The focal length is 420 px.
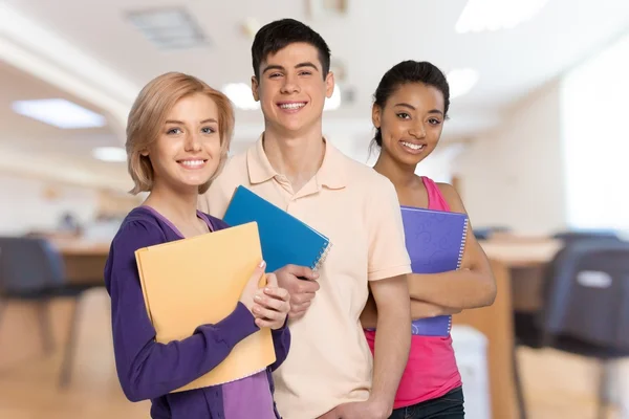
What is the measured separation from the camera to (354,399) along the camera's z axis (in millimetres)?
676

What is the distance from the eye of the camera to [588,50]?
2783 mm

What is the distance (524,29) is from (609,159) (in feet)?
3.06

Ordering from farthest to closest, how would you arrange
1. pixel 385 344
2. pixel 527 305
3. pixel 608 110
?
pixel 608 110 > pixel 527 305 > pixel 385 344

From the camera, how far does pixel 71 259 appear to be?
284cm

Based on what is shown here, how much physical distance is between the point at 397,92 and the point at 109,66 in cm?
304

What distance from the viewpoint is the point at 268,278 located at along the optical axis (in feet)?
1.89

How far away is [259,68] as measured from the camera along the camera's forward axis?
69 cm

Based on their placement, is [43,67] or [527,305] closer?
[527,305]

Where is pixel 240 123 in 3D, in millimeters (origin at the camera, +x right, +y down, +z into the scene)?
(-154, -181, 873)

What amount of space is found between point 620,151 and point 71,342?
3.54 meters

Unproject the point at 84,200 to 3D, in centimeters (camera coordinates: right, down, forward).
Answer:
(-280, -11, 509)

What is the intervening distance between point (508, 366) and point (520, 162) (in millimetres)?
2435

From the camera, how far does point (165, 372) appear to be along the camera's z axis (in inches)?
19.1

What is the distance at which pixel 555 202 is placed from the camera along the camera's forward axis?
12.3ft

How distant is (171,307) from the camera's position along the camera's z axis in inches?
20.8

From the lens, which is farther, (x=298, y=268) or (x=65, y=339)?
(x=65, y=339)

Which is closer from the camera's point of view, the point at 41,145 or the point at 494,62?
the point at 494,62

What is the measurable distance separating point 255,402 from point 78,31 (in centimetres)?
308

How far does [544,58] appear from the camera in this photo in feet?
9.48

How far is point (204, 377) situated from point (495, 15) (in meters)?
2.54

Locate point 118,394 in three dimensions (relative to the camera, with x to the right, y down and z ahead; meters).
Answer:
(-1.14, 1.08, 2.44)

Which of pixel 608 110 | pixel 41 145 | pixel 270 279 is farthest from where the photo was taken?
pixel 41 145
